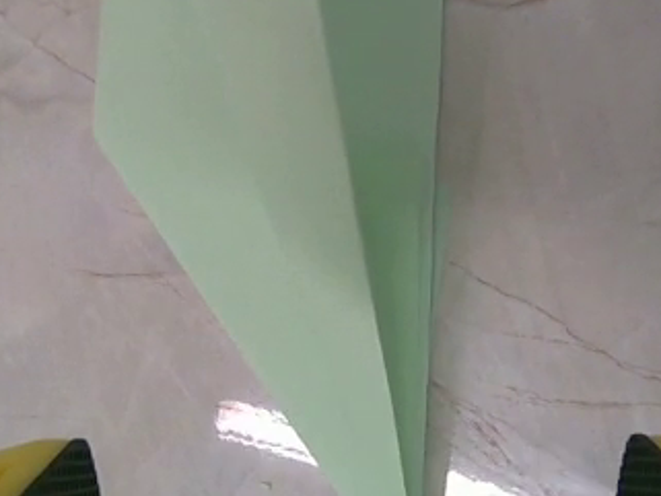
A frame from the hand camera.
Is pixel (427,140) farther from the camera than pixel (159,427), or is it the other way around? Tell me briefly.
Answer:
The more distant is pixel (159,427).
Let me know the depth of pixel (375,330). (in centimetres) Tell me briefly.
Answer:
About 18.3 cm.
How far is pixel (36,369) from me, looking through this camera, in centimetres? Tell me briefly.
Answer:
Its depth is about 23.2 cm.
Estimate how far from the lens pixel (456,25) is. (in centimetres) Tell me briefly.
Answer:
The camera is 16.7 cm from pixel (456,25).
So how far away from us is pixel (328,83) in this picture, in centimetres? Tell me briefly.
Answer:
Maybe 18.2 cm.
